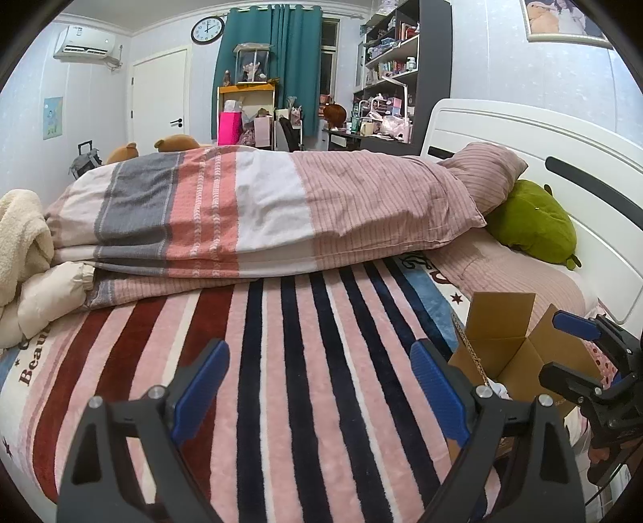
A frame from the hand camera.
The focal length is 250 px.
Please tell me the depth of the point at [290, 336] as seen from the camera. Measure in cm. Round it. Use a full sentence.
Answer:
The point at [290, 336] sits 41 centimetres from the camera.
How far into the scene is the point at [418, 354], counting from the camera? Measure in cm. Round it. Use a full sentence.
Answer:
The depth of the point at [418, 354] is 10 centimetres.
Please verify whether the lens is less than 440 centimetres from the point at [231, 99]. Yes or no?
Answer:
yes
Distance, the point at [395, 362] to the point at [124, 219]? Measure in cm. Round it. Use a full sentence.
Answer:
The Euclidean distance from the point at [395, 362] to the point at [124, 219] measures 61 centimetres.
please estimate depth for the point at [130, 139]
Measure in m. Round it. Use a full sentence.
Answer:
The estimated depth of the point at [130, 139] from the camera is 2.08 metres.
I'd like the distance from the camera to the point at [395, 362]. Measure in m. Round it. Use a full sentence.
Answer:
From the lens, the point at [395, 362] is about 0.37 metres away.
